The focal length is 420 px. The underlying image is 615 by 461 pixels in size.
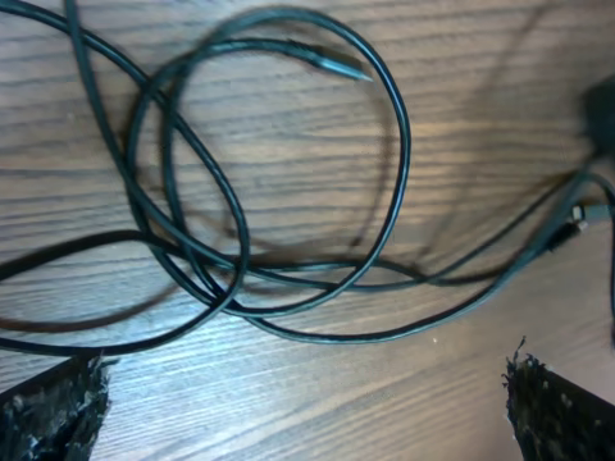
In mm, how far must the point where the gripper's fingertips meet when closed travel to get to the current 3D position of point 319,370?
162

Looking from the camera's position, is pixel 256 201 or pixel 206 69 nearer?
pixel 206 69

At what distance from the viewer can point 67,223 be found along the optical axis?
6.85 inches

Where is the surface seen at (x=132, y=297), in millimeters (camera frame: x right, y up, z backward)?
(-82, -31, -195)

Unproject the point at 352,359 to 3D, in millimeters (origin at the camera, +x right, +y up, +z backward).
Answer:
(28, -79, -255)

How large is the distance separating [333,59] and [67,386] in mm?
160

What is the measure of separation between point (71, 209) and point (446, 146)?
0.603 feet

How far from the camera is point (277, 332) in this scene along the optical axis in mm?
227

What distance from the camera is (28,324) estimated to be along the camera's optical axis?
0.602ft

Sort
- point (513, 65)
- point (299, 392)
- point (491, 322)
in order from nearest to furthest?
point (513, 65) → point (299, 392) → point (491, 322)

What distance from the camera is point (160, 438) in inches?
8.99

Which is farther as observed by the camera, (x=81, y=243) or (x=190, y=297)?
(x=190, y=297)

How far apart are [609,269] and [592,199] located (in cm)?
7.2

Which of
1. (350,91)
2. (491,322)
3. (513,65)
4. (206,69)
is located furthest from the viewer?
(491,322)

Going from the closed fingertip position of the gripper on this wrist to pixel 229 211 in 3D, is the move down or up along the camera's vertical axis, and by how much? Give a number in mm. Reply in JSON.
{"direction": "up", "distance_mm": 42}

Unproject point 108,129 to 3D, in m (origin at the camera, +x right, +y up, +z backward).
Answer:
(-0.079, 0.040, -0.165)

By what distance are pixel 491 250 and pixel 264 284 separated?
0.15 meters

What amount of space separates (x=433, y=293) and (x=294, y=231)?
0.346 ft

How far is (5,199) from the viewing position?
6.45 inches

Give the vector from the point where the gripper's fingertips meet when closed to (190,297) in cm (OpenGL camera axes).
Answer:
(-5.8, 0.1, -11.0)

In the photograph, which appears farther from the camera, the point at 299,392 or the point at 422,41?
the point at 299,392

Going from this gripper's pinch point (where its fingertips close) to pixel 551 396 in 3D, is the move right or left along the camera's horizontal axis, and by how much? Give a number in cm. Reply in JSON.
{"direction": "right", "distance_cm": 4.6}

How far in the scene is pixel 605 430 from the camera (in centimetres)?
6.5

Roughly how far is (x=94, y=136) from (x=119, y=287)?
0.224ft

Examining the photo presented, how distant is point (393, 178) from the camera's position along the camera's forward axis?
21.9 centimetres

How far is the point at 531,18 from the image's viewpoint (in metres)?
0.21

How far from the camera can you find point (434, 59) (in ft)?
0.67
